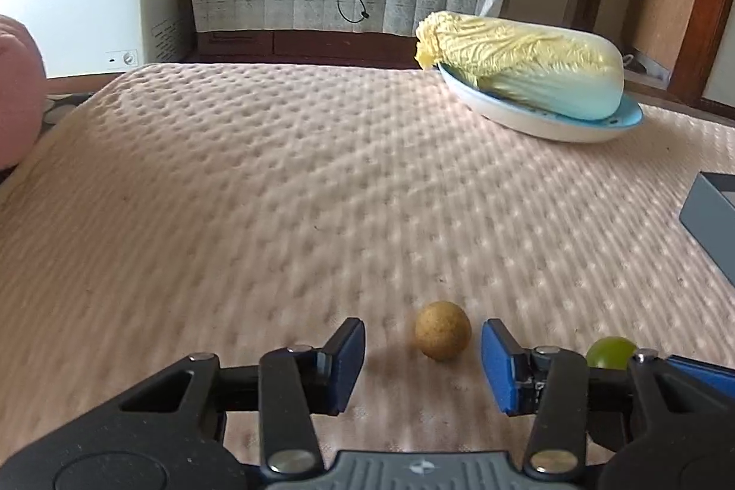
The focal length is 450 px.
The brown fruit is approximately 2.4 centimeters in width.
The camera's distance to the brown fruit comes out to 16.9 centimeters.
